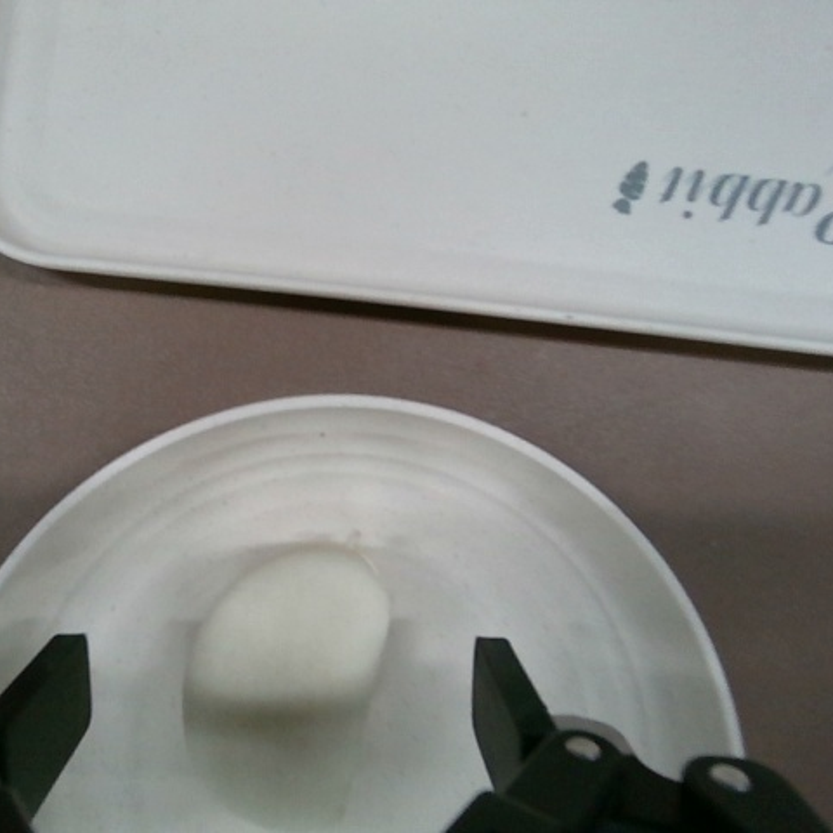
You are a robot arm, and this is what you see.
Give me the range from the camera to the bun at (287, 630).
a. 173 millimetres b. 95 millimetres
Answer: a. 173 millimetres
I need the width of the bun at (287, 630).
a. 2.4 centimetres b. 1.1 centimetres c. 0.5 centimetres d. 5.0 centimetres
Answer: d. 5.0 centimetres
